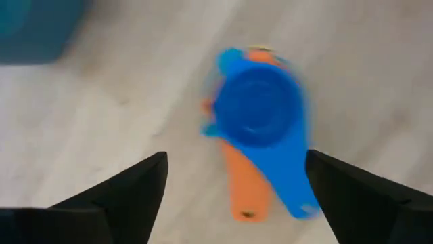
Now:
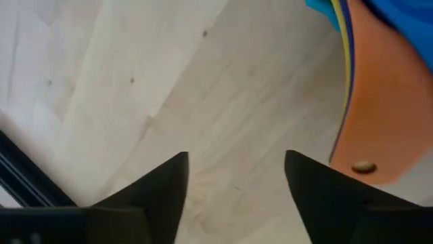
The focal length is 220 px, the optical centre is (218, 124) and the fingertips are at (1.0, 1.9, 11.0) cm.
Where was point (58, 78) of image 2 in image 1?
[29, 173]
